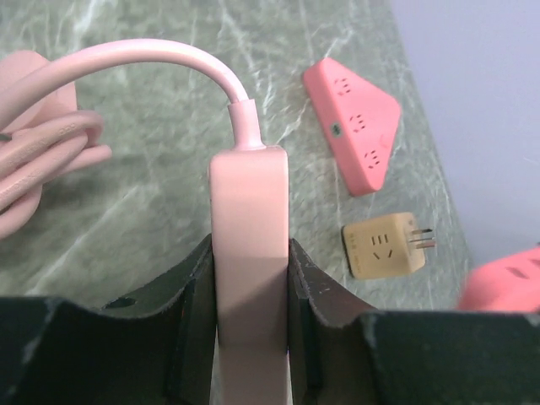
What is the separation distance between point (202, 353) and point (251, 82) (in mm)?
259

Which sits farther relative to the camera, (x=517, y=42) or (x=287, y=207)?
(x=517, y=42)

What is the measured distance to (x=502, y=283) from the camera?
0.134m

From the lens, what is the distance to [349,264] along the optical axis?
0.337 metres

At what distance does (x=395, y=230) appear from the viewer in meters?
0.300

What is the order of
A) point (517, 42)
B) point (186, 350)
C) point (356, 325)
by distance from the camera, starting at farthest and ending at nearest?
point (517, 42), point (186, 350), point (356, 325)

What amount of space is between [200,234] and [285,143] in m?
0.133

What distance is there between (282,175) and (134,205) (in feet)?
0.378

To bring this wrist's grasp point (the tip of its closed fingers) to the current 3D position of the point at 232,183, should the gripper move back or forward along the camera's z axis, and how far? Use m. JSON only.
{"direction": "back", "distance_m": 0.038}

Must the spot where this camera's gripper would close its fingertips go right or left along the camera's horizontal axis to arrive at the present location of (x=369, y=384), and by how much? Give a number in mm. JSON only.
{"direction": "right", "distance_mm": 16}

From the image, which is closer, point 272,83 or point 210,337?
point 210,337

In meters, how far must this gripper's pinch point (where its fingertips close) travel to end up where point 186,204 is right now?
0.085

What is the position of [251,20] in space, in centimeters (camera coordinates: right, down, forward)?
(-1.7, -17.9, 31.8)

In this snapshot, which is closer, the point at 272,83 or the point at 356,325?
the point at 356,325

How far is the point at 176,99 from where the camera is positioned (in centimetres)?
23.2

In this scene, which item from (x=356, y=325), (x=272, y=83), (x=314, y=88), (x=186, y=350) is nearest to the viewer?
(x=356, y=325)

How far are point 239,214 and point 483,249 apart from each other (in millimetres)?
727

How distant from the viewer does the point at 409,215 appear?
33.1 centimetres

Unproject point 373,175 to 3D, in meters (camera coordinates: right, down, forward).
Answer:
(0.112, -0.032, 0.354)

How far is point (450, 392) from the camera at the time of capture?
0.095 feet

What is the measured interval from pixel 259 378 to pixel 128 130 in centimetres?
15.8

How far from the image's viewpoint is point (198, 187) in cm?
22.7

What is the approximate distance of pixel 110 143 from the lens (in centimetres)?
19.0

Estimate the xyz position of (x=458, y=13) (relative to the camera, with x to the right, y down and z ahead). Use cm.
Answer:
(37.0, -37.2, 63.6)

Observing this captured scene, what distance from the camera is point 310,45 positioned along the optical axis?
391 millimetres

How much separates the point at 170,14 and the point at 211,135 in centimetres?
9.7

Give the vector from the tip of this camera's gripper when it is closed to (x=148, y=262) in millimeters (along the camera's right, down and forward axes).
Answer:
(-64, 16, 40)
